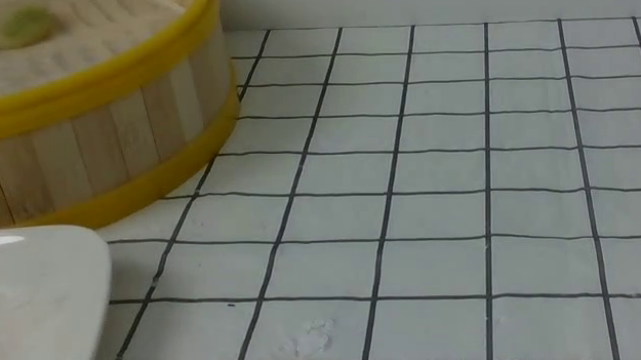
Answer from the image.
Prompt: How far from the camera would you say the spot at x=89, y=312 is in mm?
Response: ~362 millimeters

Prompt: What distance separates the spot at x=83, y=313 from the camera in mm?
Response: ~365 millimeters

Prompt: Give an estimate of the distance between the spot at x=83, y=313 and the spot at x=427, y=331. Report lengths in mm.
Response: ~130 millimeters

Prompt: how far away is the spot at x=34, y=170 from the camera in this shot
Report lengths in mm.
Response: ~423 millimeters

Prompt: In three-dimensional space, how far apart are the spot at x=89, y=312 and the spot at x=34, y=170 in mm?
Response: ~89 millimeters

